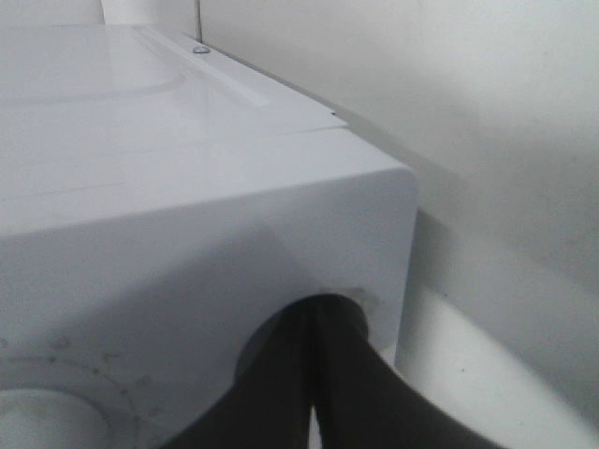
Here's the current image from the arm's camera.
Measured from the camera, the spot at (150,178) is 9.3 cm away.
Measured from the camera, the spot at (357,90) is 15.5 cm away.
Measured from the camera, the spot at (536,214) is 9.9 cm away.
Measured from the camera, the spot at (293,233) is 9.6 cm away.
